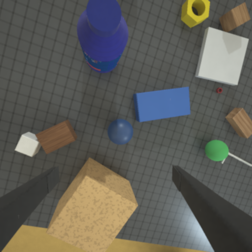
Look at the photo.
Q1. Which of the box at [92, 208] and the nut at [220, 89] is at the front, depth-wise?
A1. the box

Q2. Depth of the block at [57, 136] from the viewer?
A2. 25.0cm

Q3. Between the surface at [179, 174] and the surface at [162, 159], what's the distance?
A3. 18.6cm

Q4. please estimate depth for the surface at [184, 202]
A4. 33.6cm

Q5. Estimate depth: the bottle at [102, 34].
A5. 15.0cm

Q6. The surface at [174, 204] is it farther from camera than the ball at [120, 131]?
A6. yes

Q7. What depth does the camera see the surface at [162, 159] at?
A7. 31.3cm

